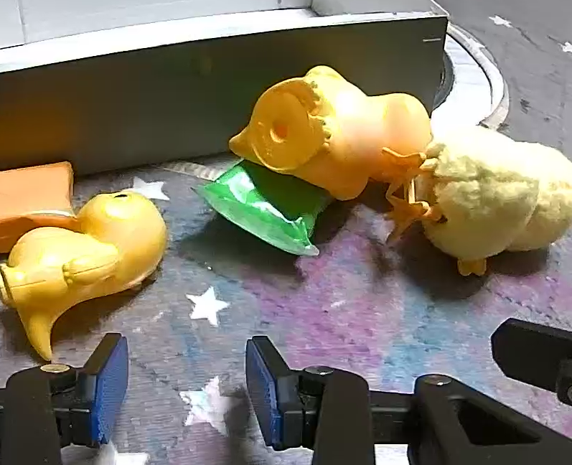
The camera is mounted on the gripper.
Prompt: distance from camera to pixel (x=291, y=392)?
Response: Close to 4.4 in.

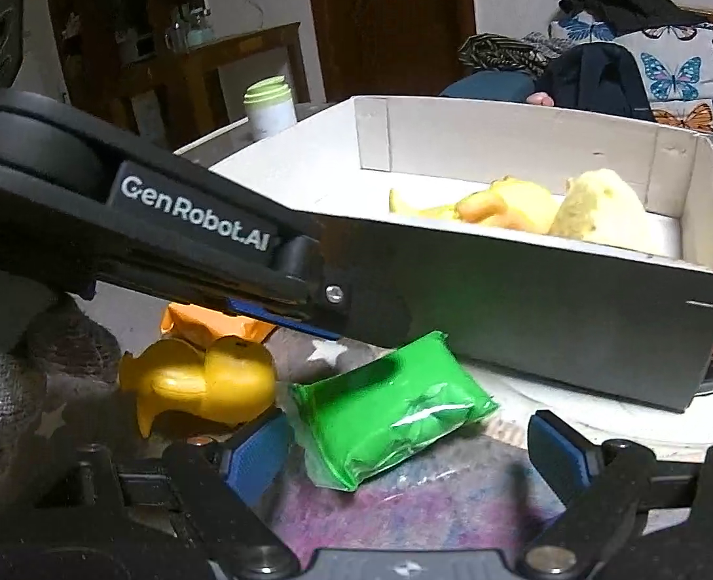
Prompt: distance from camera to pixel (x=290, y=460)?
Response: Close to 7.4 in.

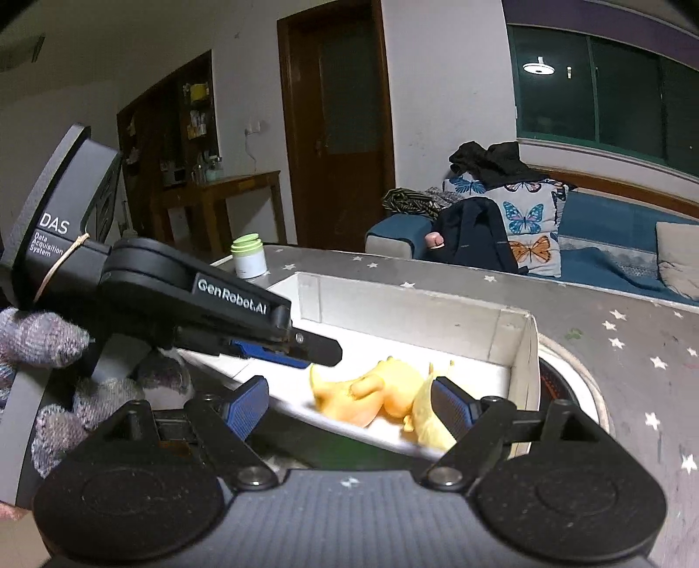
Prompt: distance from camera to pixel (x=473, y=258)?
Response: Close to 48.8 in.

